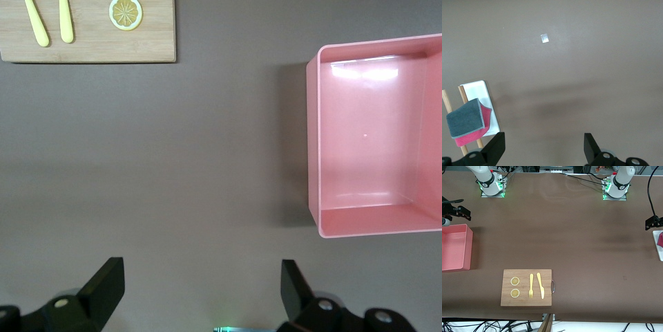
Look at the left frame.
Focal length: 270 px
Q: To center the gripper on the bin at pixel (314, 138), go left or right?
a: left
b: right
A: b
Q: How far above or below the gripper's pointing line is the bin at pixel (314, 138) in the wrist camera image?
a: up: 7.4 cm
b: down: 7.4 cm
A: a
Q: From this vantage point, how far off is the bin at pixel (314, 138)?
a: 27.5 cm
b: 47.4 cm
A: b
